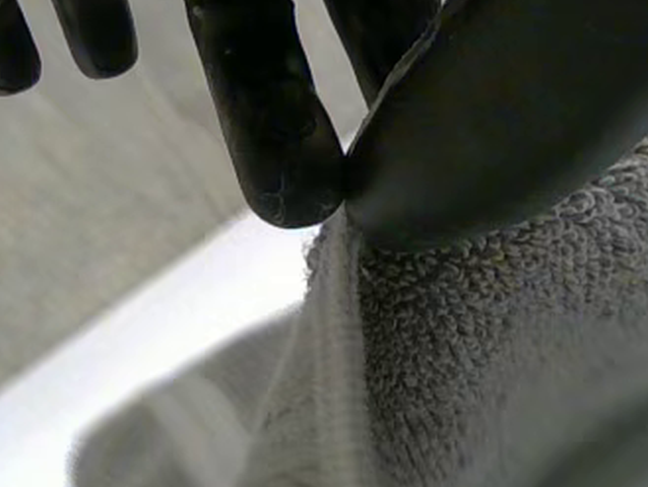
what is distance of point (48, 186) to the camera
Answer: 68.5 cm.
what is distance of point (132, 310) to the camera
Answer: 68.1 cm.
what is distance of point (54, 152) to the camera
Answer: 68.5 cm.
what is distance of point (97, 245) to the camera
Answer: 71.0 cm.
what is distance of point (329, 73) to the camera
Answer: 81.0 cm.
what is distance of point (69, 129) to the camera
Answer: 69.0 cm.
